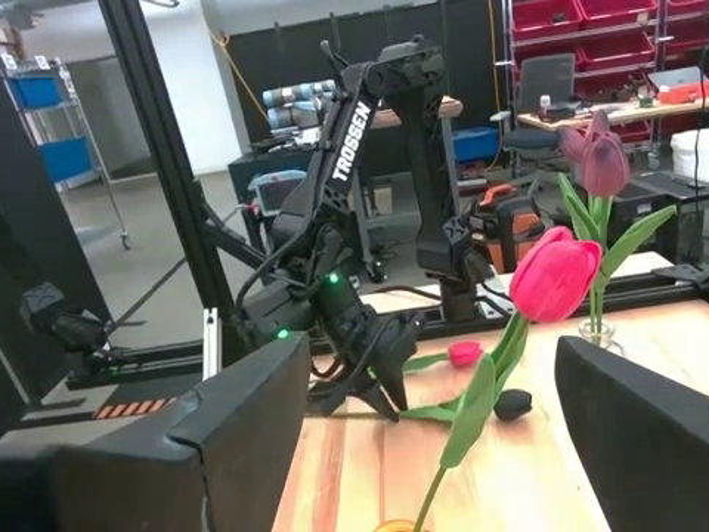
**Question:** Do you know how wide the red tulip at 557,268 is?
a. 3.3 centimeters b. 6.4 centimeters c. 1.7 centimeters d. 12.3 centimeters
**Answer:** a

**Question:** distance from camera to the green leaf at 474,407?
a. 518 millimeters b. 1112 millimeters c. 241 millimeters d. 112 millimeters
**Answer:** c

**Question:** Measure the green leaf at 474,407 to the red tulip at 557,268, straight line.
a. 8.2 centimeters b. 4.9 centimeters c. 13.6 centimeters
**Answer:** a

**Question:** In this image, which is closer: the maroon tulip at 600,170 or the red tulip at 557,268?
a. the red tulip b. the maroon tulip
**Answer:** a

